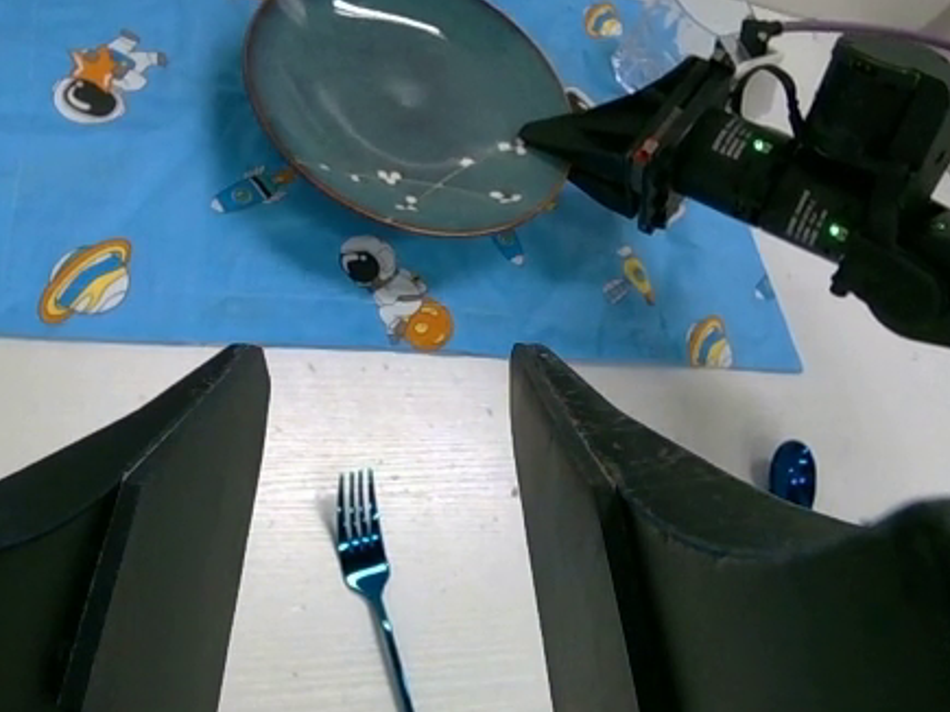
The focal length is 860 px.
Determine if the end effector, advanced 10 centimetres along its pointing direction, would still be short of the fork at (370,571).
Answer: no
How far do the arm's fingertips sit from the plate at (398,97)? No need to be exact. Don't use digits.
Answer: forty-two centimetres
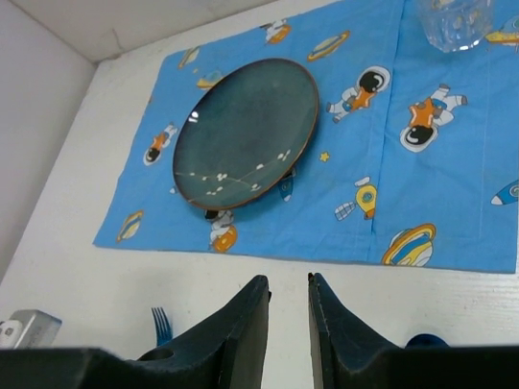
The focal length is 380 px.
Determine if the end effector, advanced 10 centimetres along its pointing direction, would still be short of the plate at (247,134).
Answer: yes
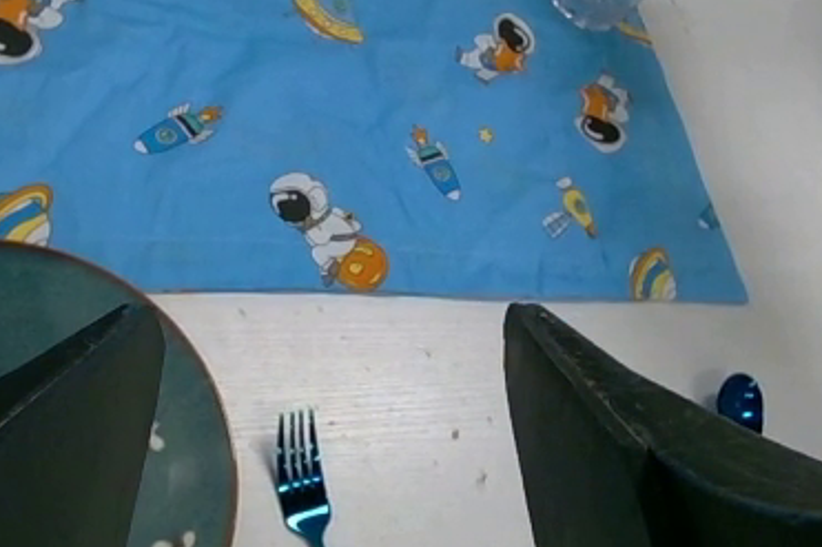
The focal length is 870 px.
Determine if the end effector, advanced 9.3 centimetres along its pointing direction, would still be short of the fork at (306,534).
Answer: no
